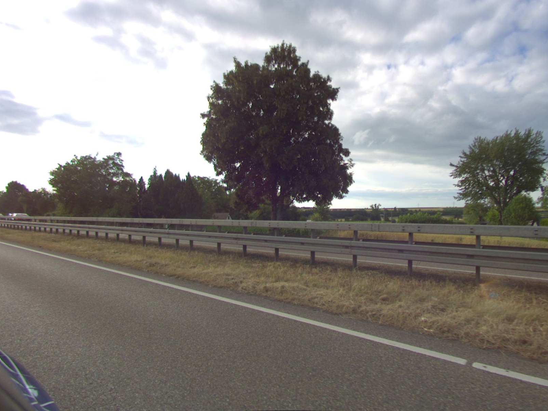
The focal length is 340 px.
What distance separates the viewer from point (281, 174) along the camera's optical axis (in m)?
22.6

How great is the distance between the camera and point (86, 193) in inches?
1983

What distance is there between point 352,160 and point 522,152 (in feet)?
120

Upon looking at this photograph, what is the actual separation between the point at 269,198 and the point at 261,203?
0.86 meters

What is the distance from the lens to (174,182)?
5036cm

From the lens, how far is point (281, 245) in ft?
30.4

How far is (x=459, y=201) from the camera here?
53.7 metres

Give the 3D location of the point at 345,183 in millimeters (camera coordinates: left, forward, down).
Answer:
(-5089, 24126, -1557)

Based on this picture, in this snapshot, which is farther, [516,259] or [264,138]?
[264,138]

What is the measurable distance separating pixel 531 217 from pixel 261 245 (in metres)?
40.2

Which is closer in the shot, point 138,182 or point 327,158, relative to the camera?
point 327,158

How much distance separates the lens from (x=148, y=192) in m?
55.3

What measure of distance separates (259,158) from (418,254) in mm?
17105

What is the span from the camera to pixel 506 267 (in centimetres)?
576

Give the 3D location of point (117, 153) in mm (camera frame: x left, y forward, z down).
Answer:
(23178, 51965, -7549)

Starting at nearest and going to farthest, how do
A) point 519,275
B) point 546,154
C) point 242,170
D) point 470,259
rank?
point 470,259 → point 519,275 → point 242,170 → point 546,154

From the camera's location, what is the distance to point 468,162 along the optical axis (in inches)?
2020

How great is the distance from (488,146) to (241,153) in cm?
4500

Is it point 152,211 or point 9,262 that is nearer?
point 9,262

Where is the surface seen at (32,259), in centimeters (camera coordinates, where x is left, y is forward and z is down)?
(767, 1127, 166)

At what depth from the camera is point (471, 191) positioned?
5002cm

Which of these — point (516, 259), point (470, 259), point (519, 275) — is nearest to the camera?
point (516, 259)

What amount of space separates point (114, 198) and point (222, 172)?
28.6 metres
